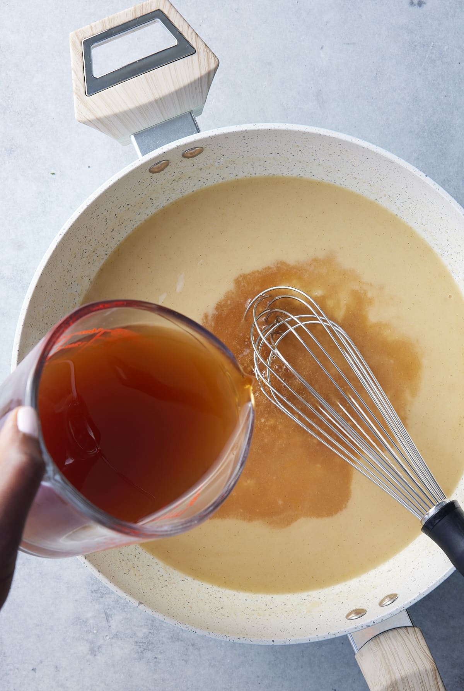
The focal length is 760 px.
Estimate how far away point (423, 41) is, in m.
0.539
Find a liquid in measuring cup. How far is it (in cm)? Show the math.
Location: (137, 415)
Opposite edges: (42, 434), (247, 386)
Span in the image = sqrt((247 - 42)^2 + (434 - 386)^2) = 211 px
Physical span: about 9.3 cm
Depth = focal length * physical span / span in the image = 760 * 9.3 / 211 = 33.5 cm
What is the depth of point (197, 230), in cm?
44.4
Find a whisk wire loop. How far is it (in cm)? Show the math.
Location: (352, 402)
Opposite edges: (255, 299), (429, 510)
Span in the image = sqrt((429 - 255)^2 + (510 - 299)^2) = 273 px
Physical span: about 15.9 cm
Depth = focal length * physical span / span in the image = 760 * 15.9 / 273 = 44.3 cm
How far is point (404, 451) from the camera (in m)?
0.443
